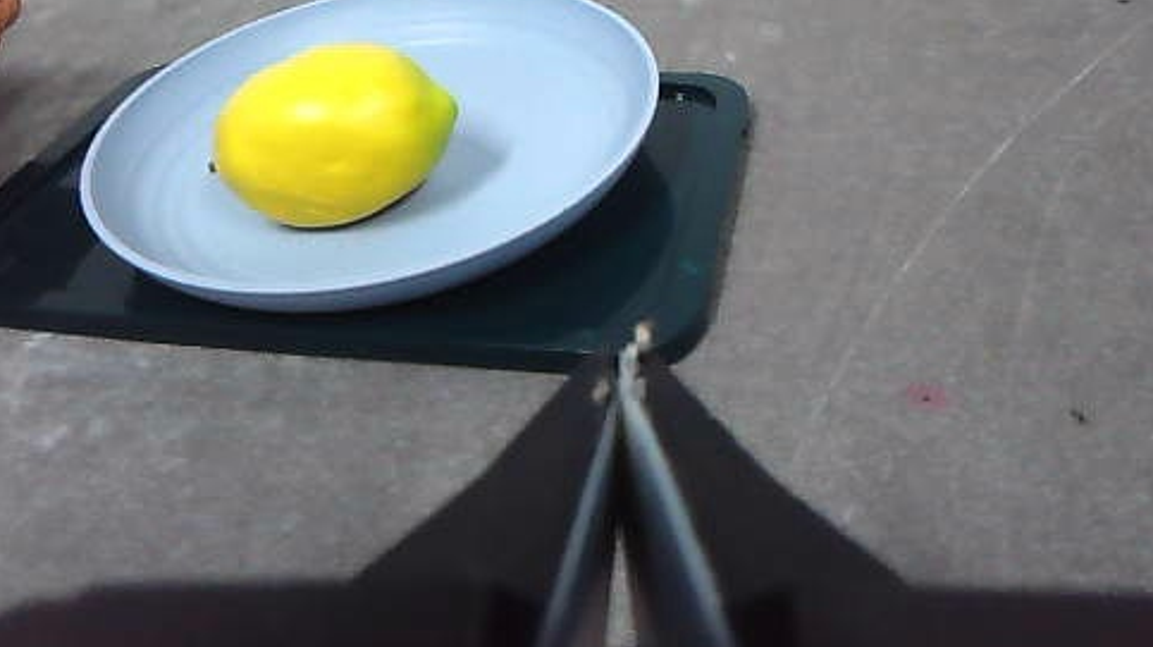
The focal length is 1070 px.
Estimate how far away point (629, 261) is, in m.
0.340
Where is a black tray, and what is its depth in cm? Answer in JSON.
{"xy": [20, 266], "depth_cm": 36.9}
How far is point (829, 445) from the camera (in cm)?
27.8
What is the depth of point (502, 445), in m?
0.288
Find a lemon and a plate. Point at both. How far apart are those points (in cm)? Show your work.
Lemon: at (328, 134), depth ≈ 33.5 cm
Plate: at (550, 77), depth ≈ 42.1 cm
Gap in the image plane ≈ 6.8 cm
Depth gap = 42.1 - 33.5 = 8.6 cm
Distance = sqrt(gap in the image plane^2 + depth gap^2) = sqrt(6.8^2 + 8.6^2) = 11.0 cm
